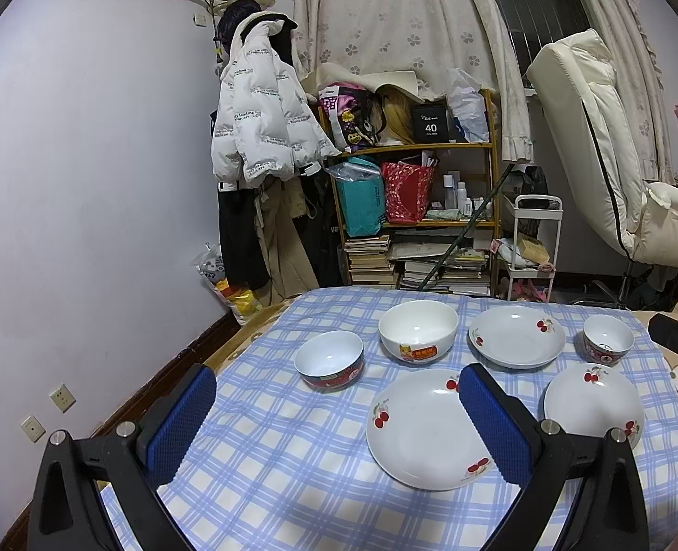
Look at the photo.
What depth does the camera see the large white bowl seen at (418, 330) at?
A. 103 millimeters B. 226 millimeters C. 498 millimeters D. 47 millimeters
C
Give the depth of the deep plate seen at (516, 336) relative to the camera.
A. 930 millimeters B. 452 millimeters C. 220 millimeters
B
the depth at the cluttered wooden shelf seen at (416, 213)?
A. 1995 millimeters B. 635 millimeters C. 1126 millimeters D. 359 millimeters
C
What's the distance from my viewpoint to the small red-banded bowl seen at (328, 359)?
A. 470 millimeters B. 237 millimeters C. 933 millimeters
A
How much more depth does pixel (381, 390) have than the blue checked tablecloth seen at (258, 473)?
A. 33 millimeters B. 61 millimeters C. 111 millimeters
C
